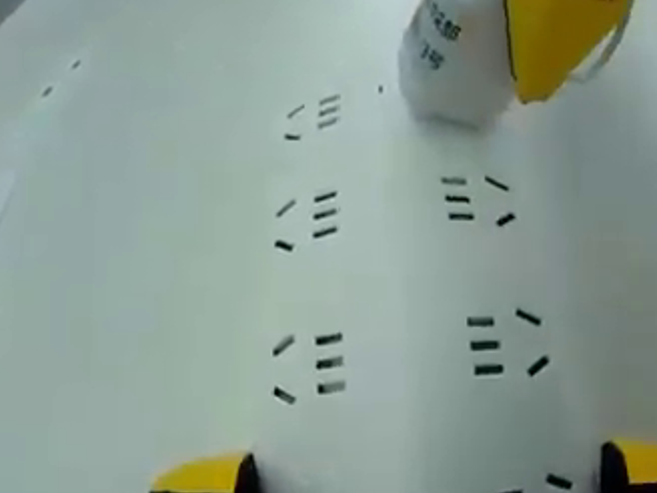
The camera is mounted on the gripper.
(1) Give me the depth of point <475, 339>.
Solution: ~9.6cm
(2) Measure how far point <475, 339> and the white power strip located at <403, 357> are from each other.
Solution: ~1.8cm
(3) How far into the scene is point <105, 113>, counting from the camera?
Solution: ~24.3cm
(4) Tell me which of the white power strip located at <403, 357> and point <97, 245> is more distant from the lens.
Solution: point <97, 245>
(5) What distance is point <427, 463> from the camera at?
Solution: ~8.4cm
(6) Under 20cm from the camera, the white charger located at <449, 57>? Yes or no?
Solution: yes
